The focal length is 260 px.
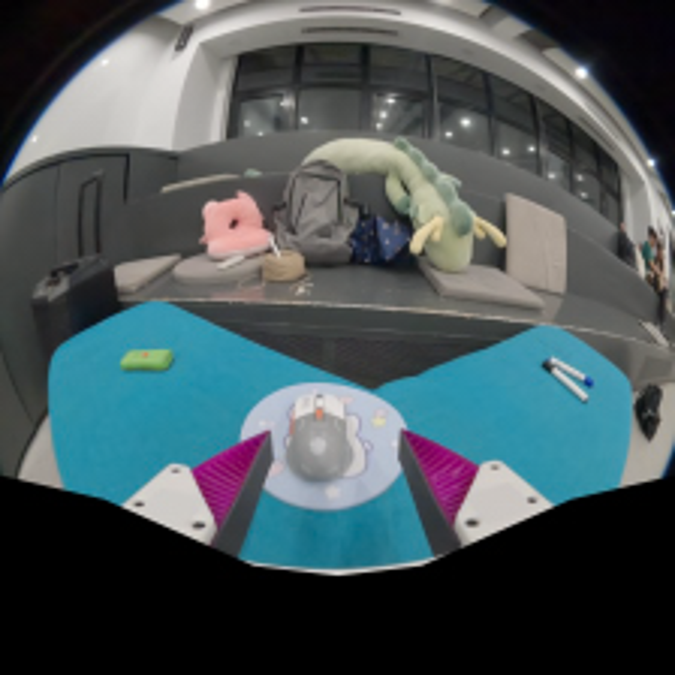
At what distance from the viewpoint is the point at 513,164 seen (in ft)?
6.470

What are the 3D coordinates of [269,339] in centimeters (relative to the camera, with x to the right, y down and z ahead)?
(-19.2, 0.7, 72.8)

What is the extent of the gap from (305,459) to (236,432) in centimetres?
11.5

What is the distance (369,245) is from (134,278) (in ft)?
3.215

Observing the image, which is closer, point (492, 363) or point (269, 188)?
point (492, 363)

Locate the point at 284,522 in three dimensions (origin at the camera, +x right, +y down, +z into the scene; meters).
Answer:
(-0.049, 0.172, 0.194)

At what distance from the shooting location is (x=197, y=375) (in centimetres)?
38.3

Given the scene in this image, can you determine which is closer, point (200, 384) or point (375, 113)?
point (200, 384)

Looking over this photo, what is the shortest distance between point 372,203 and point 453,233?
1.378 feet

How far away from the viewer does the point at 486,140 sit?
1889 millimetres

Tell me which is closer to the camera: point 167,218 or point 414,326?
point 414,326

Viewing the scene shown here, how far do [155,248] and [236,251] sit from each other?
26.26 inches

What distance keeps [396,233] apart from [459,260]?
0.867ft

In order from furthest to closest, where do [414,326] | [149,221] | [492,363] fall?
[149,221] → [414,326] → [492,363]

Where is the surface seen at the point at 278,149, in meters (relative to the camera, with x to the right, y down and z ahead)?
(-0.386, -1.222, 1.366)

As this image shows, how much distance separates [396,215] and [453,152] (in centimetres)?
90.3

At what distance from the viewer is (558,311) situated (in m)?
0.782

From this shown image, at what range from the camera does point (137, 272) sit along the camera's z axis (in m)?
0.888

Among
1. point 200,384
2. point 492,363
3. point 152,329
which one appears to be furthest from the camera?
point 152,329

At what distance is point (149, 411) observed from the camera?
294 millimetres

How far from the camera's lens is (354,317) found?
2.242ft

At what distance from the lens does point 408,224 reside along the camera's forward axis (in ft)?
3.550

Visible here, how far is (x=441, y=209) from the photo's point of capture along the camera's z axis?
0.793 meters
